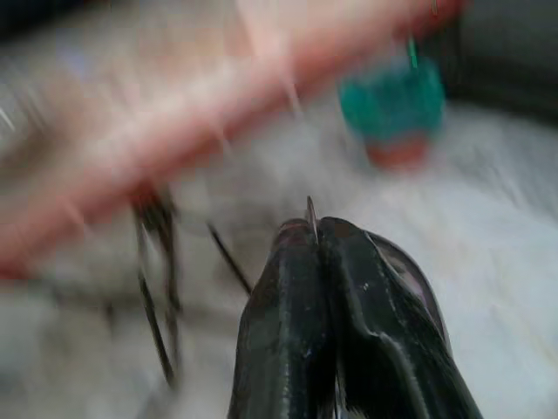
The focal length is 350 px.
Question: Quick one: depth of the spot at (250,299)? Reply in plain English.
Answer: About 6.6 cm.

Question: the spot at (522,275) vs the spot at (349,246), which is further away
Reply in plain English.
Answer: The spot at (522,275) is the more distant one.

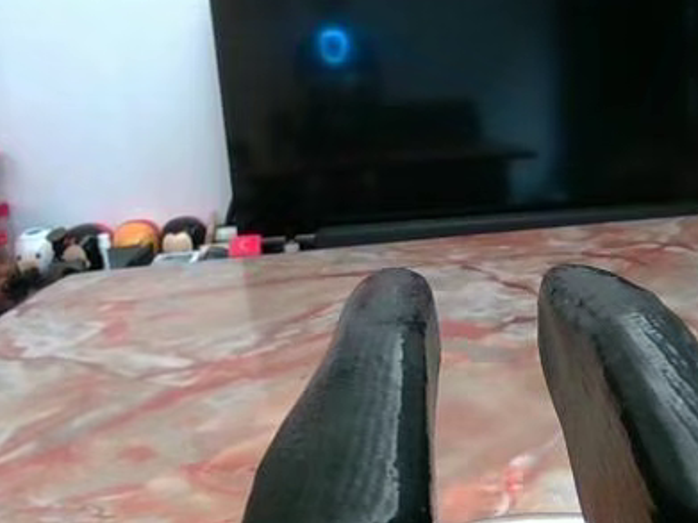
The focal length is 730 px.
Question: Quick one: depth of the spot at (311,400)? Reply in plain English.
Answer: About 7.1 cm.

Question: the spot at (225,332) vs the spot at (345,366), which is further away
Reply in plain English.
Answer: The spot at (225,332) is the more distant one.

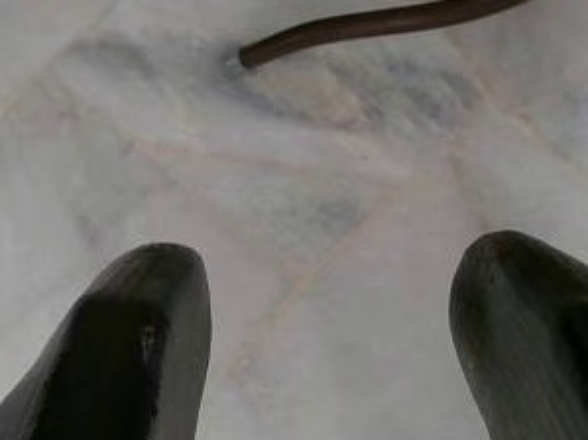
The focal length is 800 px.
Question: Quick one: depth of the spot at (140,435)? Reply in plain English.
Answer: About 6.4 cm.

